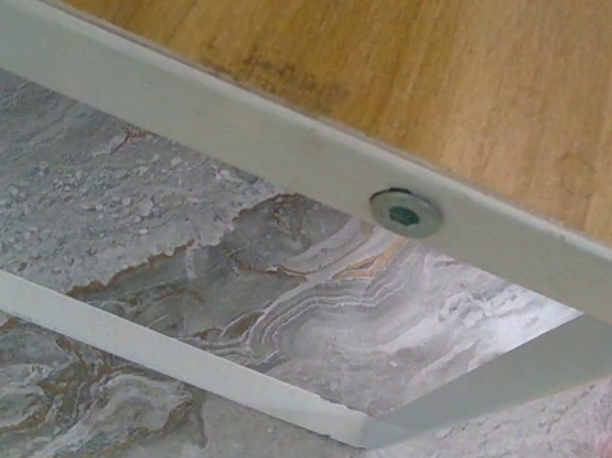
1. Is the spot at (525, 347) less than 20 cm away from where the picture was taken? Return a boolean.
True
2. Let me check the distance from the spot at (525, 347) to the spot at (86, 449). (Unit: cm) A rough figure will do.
Approximately 14 cm.
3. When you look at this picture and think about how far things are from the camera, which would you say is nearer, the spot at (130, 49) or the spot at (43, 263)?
The spot at (130, 49).
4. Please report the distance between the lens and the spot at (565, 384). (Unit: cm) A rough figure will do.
Approximately 9 cm.
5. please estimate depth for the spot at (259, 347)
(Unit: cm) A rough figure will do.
Approximately 21 cm.
